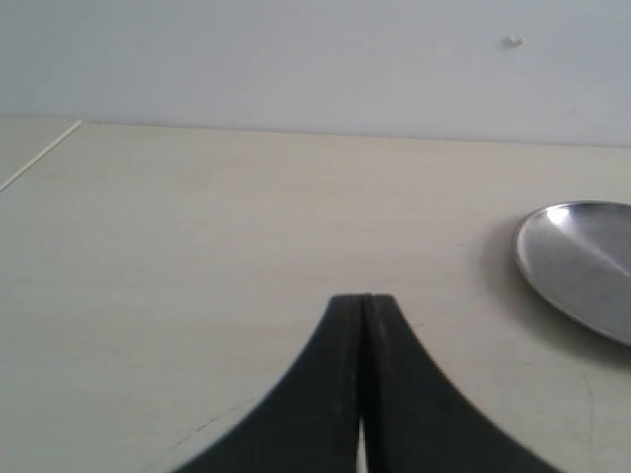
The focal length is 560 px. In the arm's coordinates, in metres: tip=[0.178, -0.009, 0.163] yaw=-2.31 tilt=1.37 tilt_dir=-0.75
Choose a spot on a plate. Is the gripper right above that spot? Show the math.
Plate: at (625, 279)
Going straight down, the gripper lands: below the image
Error right in the image ~ 0.223 m
Error up in the image ~ 0.266 m
Image right, in the arm's axes = (cos(yaw), sin(yaw)) = (cos(-2.31), sin(-2.31)) = (-0.674, -0.739)
Image up, in the arm's axes = (-sin(yaw), cos(yaw)) = (0.739, -0.674)
Move = error right * image right + error up * image up = 0.223 * (-0.674, -0.739) + 0.266 * (0.739, -0.674) = (0.046, -0.344) m
Goal = tip + move = (0.178, -0.009) + (0.046, -0.344) = (0.224, -0.353) m
Distance to move = sqrt(0.046**2 + (-0.344)**2) = 0.347 m
Lined up (within 0.02 m)? 0.347 >= 0.02, so no
